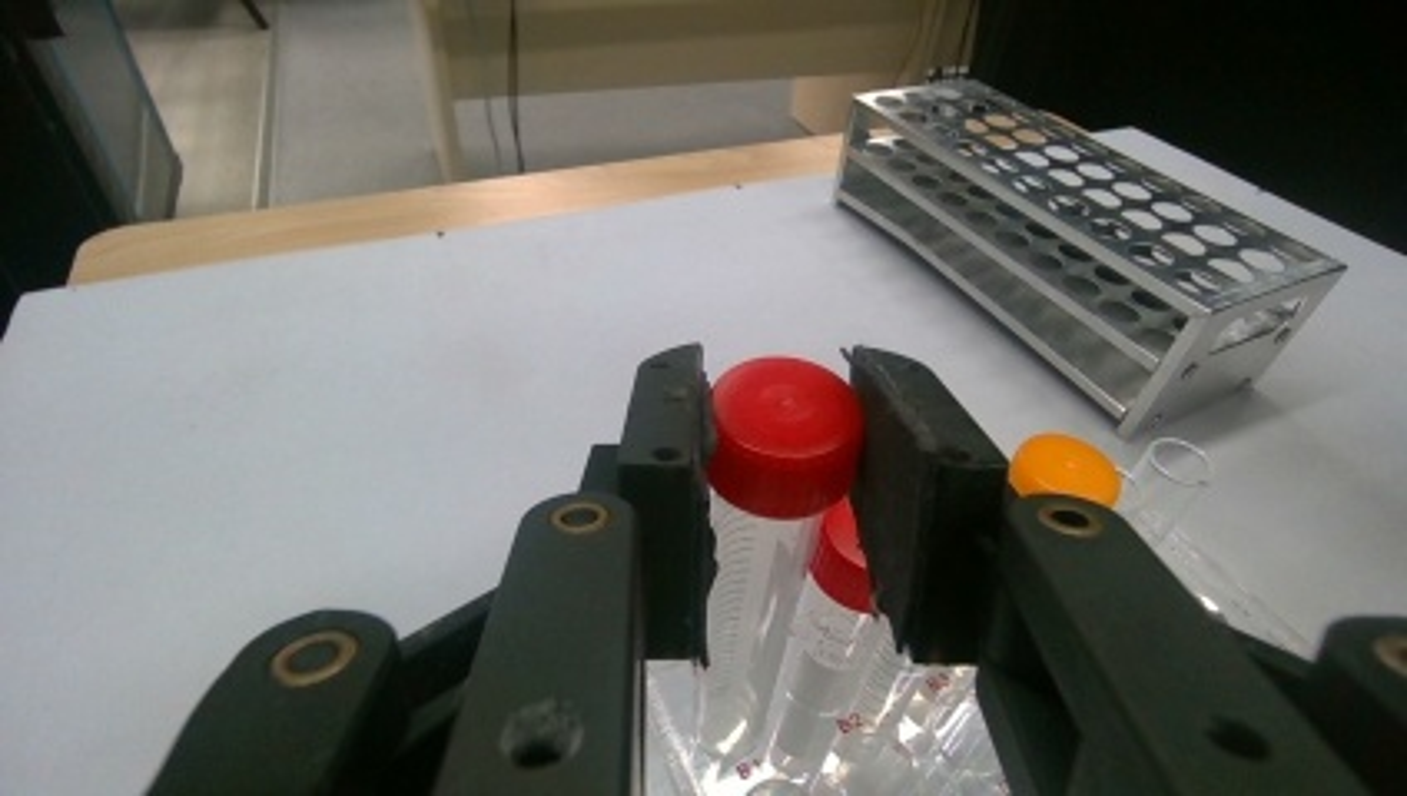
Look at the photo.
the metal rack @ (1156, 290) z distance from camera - 11.8 inches
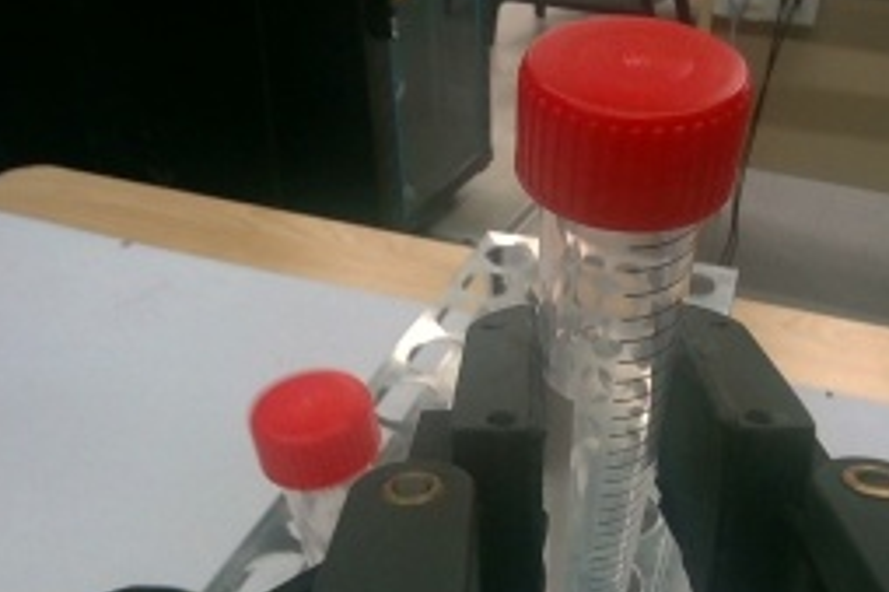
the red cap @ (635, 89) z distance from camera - 2.4 inches
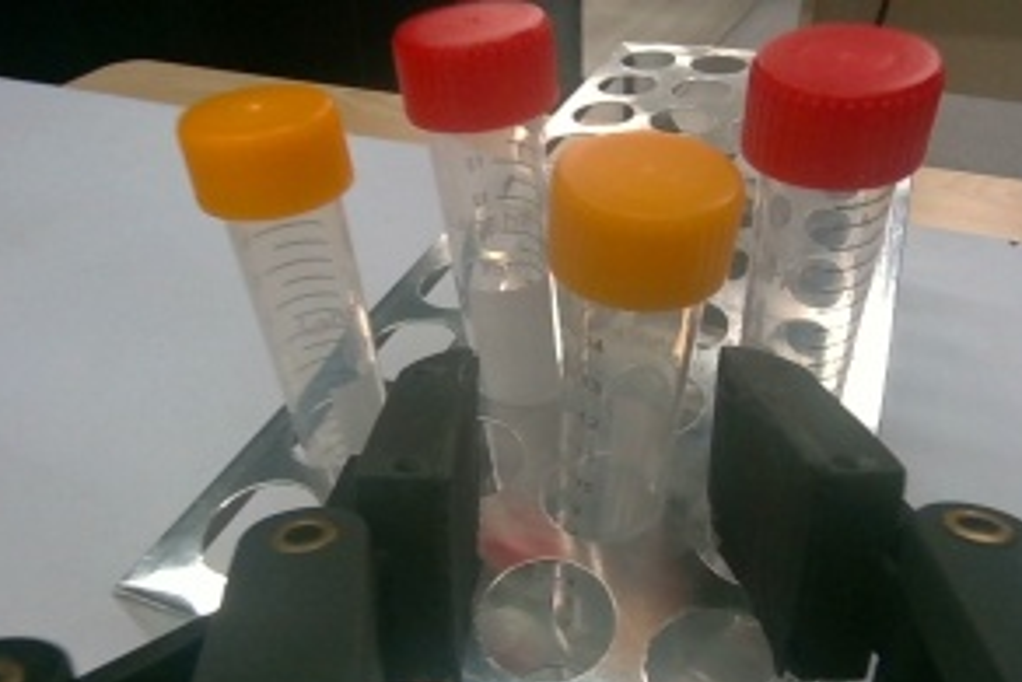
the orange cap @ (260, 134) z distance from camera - 3.7 inches
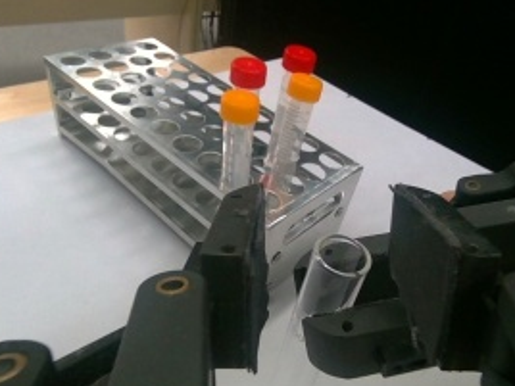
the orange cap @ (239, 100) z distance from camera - 8.5 inches
